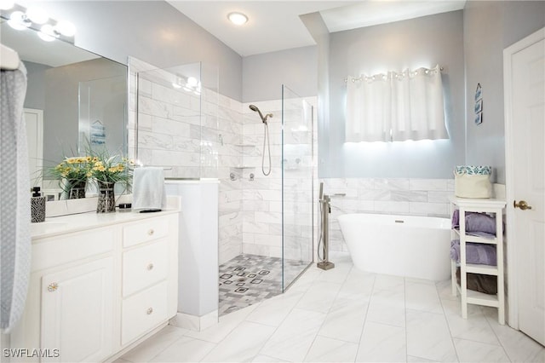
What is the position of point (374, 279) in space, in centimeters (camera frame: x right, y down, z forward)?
(109, 105, 306)

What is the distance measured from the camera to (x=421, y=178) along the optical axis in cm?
383

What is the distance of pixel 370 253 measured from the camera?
10.7ft

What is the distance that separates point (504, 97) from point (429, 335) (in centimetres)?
187

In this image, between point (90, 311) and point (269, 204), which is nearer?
point (90, 311)

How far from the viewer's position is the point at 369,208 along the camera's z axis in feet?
13.2

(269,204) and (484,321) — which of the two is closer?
(484,321)

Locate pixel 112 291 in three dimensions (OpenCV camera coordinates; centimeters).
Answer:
(-89, 62, 159)

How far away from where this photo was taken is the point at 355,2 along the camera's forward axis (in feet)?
9.23

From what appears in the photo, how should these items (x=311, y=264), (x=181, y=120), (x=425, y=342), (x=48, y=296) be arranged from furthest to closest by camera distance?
(x=311, y=264), (x=181, y=120), (x=425, y=342), (x=48, y=296)

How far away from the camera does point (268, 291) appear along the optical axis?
109 inches

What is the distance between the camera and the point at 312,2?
9.12 feet

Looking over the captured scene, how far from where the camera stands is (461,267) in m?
2.30

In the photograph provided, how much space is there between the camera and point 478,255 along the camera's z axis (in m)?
2.28

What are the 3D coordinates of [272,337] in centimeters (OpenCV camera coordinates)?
(0, 109, 198)

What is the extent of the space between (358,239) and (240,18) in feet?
9.09

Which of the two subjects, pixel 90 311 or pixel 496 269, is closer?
pixel 90 311

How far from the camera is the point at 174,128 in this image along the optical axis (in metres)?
2.43

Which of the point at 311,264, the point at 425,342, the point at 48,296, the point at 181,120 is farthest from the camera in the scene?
the point at 311,264

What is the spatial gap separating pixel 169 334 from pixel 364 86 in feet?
12.1

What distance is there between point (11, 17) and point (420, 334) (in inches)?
128

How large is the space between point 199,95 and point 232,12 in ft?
4.03

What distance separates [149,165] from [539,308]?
2998mm
